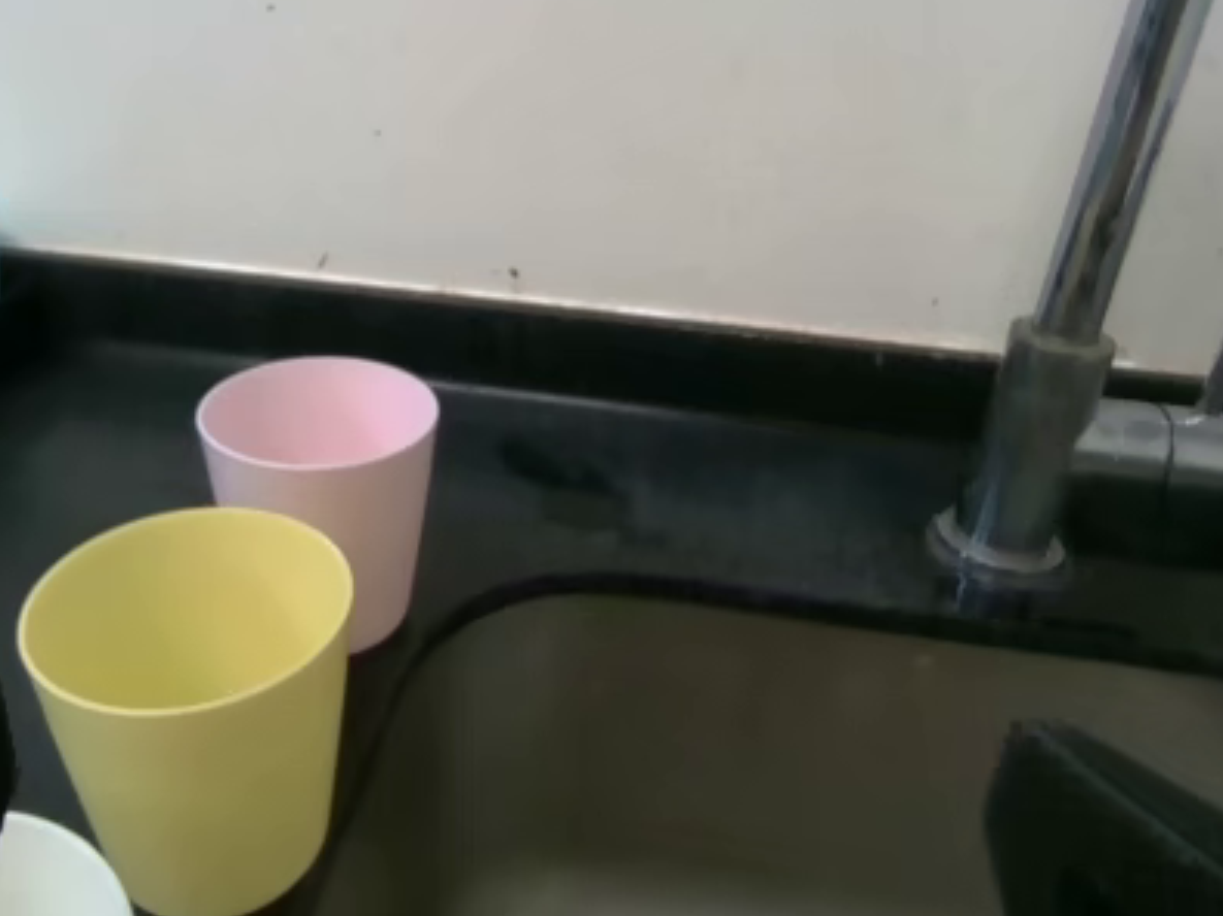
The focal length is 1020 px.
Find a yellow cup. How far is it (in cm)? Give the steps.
Pixel: (184, 617)
Edges: (149, 519), (289, 886)
Size in the image = sqrt((289 - 149)^2 + (886 - 519)^2) = 393 px
Physical size: about 10.1 cm
Distance from the camera = focal length * physical size / size in the image = 1020 * 10.1 / 393 = 26.2 cm
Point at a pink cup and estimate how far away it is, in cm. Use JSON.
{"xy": [314, 425], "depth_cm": 35.7}
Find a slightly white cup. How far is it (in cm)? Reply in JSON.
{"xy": [47, 898], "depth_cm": 25.3}
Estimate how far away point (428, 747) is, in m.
0.337
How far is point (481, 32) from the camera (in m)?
0.461
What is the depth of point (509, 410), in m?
0.500
